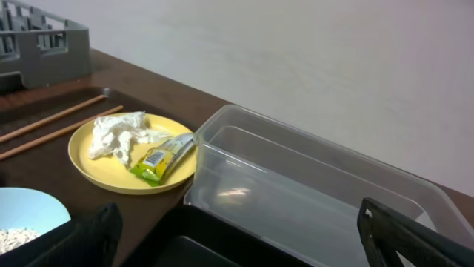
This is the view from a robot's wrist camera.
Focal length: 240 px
Between the bowl seen at (32, 211) and the yellow plate seen at (104, 170), the one closer to the gripper's fingertips is the bowl.
The vertical direction in the picture that takes the bowl seen at (32, 211) to the white tissue is up.
Along the camera's depth axis, the bowl seen at (32, 211) relative to the white tissue is closer.
Horizontal move in the image needed to bring the bowl seen at (32, 211) to the white tissue: right.
